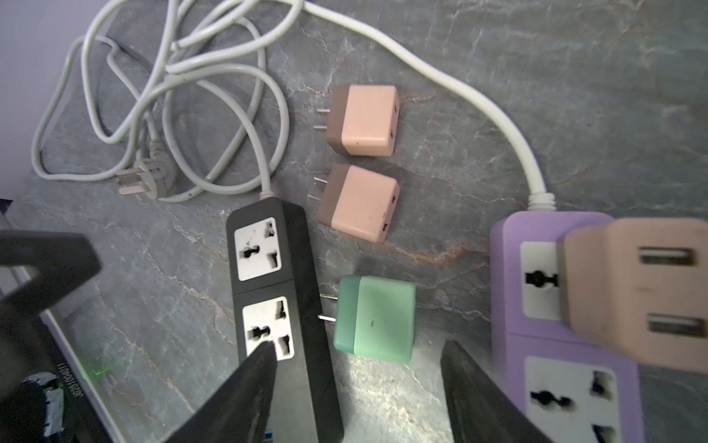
- When pixel columns are numbered from the right, which object has the smaller column index, the purple power strip at column 524, row 337 or the green plug at column 374, row 300?
- The purple power strip.
- Sorting the purple power strip at column 524, row 337 and the black power strip at column 271, row 256 by pixel row counted from the top, largest first, which ends up first in the list: the purple power strip at column 524, row 337 or the black power strip at column 271, row 256?
- The purple power strip.
- Looking at a transparency of this image from its reverse side, is the purple power strip at column 524, row 337 to the right or left?
- Left.
- In a nearest-first ordering of the black power strip at column 271, row 256 and the purple power strip at column 524, row 337 by distance from the camera, would placing the purple power strip at column 524, row 337 second be correct or wrong?
- Wrong.
